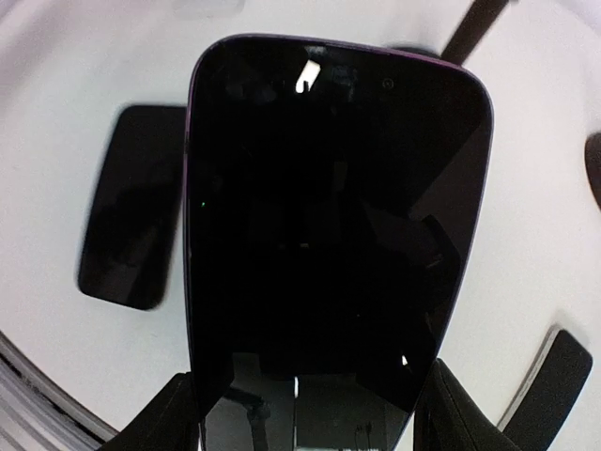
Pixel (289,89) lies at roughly 6.3 centimeters from the camera.
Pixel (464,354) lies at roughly 19.5 centimeters from the camera.
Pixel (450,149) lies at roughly 6.5 centimeters from the camera.
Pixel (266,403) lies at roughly 8.4 centimeters from the camera.
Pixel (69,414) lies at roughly 17.3 centimeters from the camera.
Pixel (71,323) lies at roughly 18.8 centimeters from the camera.
